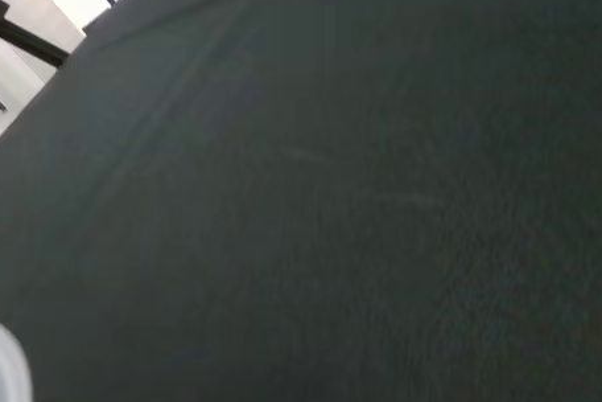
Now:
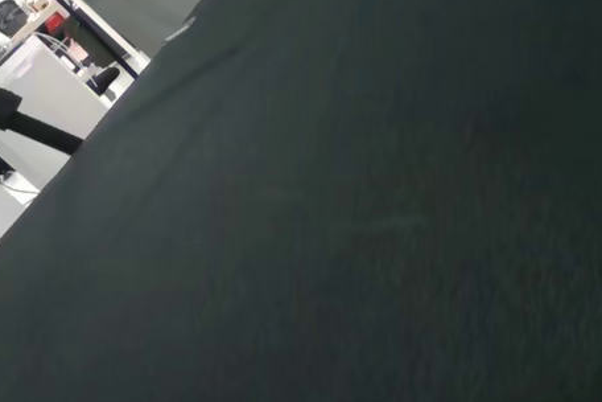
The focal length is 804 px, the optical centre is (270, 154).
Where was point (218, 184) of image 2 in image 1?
[234, 132]
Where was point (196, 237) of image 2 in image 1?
[218, 180]
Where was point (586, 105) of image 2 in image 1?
[577, 125]
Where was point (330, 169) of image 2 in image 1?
[349, 139]
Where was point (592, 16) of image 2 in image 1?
[584, 43]
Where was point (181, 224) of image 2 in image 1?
[200, 164]
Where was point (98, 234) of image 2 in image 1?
[109, 159]
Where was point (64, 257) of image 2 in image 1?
[73, 176]
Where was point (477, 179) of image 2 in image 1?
[485, 173]
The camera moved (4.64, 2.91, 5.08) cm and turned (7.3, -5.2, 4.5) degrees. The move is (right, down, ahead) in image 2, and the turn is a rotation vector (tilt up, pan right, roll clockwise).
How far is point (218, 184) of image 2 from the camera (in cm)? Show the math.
Match in image 1: (234, 132)
Lens distortion: small
Without the rotation = (234, 132) rotated by (-7.3, 5.2, -4.5) degrees = (309, 235)
Disparity in x = 309 - 218 = 91 px
Pixels from centre = 309 - 270 = 39 px
Depth = (focal length * move right - pixels from centre * move ahead) / disparity = (804 * 4.64 - 39 * 5.08) / 91 = (3730.56 - 198.12) / 91 = 3532.44 / 91 = 38.8 cm
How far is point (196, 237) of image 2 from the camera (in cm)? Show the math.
Match in image 1: (218, 180)
Lens distortion: small
Without the rotation = (218, 180) rotated by (-7.3, 5.2, -4.5) degrees = (297, 285)
Disparity in x = 297 - 196 = 101 px
Pixels from centre = 297 - 270 = 27 px
Depth = (focal length * move right - pixels from centre * move ahead) / disparity = (804 * 4.64 - 27 * 5.08) / 101 = (3730.56 - 137.16) / 101 = 3593.4 / 101 = 35.6 cm
